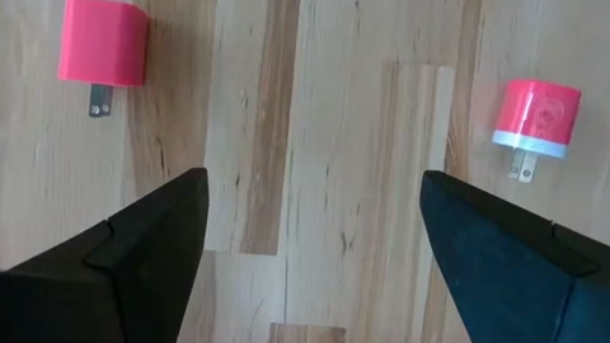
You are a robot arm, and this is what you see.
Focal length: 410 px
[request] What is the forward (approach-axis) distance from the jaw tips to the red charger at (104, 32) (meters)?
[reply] 0.09
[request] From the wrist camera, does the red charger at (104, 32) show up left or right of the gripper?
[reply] left
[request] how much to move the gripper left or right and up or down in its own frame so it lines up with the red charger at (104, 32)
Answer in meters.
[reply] 0.09 to the left; 0.03 up
